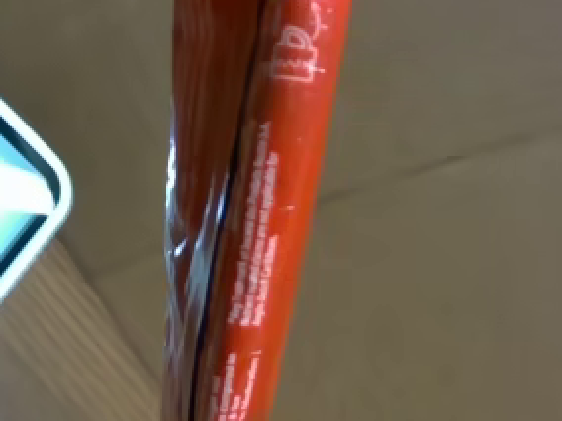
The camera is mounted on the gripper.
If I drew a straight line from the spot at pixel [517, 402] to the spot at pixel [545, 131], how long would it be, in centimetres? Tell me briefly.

roughly 15.8 centimeters

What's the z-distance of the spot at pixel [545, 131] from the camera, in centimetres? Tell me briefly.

About 29.1 centimeters from the camera.

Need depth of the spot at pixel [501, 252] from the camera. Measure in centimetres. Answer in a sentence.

It's 32.3 centimeters away.

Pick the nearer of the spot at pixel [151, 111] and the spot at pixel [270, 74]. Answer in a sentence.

That would be the spot at pixel [270, 74].

